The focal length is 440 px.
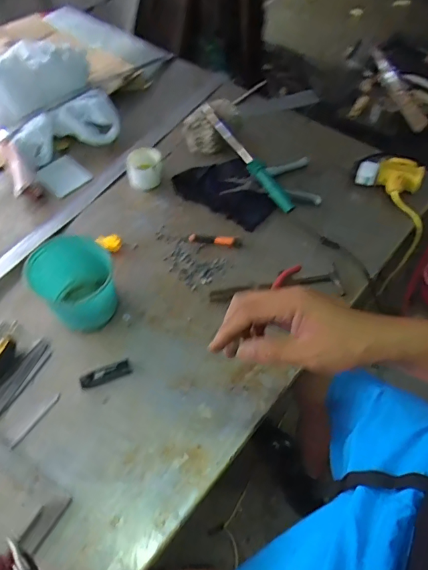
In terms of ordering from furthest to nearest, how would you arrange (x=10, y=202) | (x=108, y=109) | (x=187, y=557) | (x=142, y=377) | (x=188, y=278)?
(x=187, y=557)
(x=108, y=109)
(x=10, y=202)
(x=188, y=278)
(x=142, y=377)

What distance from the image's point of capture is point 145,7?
1655 millimetres

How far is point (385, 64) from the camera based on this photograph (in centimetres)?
126.1

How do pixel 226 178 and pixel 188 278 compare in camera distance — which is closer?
pixel 188 278

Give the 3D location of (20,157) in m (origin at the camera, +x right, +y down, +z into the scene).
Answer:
(-0.388, -0.255, 0.888)

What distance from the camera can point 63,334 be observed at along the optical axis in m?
0.716

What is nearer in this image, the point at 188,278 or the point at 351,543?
the point at 351,543

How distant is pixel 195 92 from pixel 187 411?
2.506ft

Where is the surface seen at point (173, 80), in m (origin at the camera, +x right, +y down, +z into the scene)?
(-0.099, -0.493, 1.068)

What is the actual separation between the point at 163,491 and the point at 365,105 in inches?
44.69

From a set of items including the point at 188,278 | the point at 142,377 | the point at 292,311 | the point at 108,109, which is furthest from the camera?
the point at 108,109

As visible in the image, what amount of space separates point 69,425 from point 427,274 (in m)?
1.312

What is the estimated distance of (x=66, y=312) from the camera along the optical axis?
683 millimetres

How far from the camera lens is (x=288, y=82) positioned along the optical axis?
248.1 centimetres

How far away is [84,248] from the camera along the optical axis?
27.90 inches

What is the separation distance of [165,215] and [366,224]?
1.494 ft

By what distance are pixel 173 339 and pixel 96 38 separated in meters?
1.043

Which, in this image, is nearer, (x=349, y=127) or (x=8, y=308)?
(x=8, y=308)

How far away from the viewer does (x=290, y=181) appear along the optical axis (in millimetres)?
943

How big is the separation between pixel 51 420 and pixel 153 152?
0.529 metres

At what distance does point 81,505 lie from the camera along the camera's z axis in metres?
0.574

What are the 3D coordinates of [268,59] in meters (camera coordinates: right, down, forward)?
(0.292, -1.215, 2.382)

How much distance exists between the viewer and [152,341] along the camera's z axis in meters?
0.700
